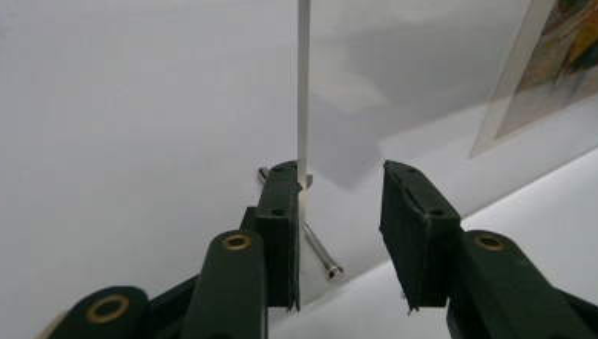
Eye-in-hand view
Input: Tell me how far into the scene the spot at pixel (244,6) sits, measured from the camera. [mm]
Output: It's roughly 278 millimeters from the lens.
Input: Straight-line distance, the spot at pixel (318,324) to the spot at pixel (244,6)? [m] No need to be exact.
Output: About 0.25 meters.
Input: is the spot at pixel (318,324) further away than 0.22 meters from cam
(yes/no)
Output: no
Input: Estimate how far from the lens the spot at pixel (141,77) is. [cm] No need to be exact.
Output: That's 21 centimeters.
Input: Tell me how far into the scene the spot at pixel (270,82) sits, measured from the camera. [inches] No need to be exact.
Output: Looks like 9 inches.
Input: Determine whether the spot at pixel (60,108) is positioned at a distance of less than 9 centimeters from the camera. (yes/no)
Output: no
